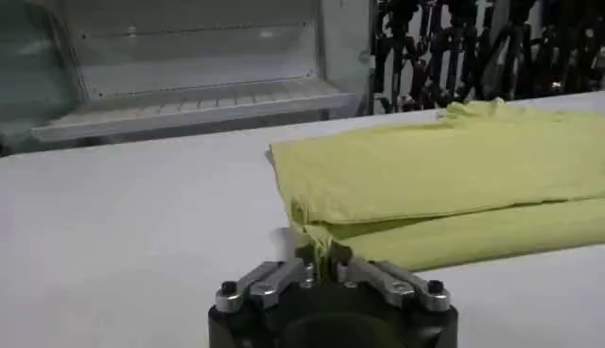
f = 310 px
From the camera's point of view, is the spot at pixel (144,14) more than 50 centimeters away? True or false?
true
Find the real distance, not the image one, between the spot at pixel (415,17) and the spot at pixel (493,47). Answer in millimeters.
Approximately 503 millimeters.
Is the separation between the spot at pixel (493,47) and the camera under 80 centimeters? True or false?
false
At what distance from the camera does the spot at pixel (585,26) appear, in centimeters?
Somewhere near 122.1 centimeters.
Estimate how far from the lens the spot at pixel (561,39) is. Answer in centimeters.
I'd say 122.6 centimeters.
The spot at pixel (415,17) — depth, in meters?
I'd estimate 1.074 meters.
